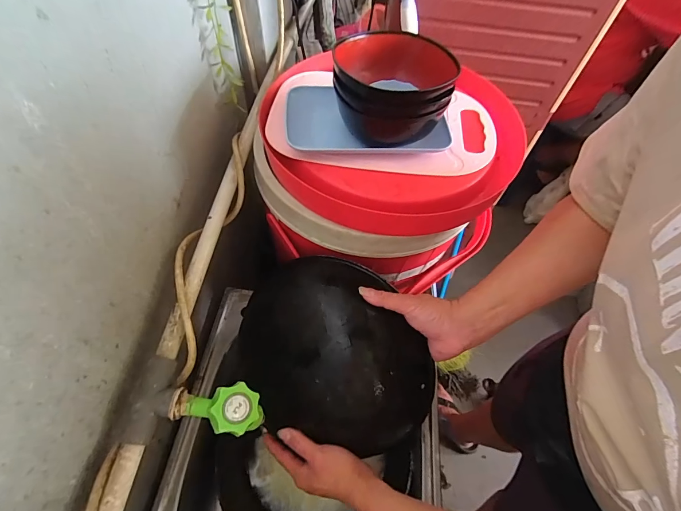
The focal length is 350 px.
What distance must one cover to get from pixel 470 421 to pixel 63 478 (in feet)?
3.498

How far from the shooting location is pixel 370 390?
0.446 meters

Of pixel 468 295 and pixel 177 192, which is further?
pixel 177 192

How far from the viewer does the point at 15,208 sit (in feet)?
0.822

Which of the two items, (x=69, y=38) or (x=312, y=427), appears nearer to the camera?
(x=69, y=38)

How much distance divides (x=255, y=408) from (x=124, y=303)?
0.191 m

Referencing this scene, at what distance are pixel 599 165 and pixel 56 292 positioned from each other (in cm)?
52.4

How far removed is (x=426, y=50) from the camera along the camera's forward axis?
0.482 meters

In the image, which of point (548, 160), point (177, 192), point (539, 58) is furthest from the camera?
point (548, 160)

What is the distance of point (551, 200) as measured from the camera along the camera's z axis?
167.7 cm

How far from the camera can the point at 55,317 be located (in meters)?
0.295

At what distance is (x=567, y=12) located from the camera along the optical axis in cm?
58.8

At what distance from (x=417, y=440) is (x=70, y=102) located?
2.056 feet

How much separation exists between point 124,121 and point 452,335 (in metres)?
0.430

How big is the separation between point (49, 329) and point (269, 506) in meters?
0.473

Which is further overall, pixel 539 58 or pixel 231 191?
pixel 539 58

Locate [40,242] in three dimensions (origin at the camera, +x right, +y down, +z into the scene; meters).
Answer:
(-0.236, -0.011, 0.273)

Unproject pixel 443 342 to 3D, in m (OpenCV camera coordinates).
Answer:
(0.124, 0.105, 0.419)

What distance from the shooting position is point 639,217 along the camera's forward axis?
28.2 centimetres

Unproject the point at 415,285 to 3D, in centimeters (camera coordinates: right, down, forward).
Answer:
(13.2, 5.2, 60.9)

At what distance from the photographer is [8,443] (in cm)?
26.2

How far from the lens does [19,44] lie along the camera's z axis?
0.793ft

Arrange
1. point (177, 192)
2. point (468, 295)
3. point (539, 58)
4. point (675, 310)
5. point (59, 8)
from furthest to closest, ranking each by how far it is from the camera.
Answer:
1. point (539, 58)
2. point (177, 192)
3. point (468, 295)
4. point (59, 8)
5. point (675, 310)
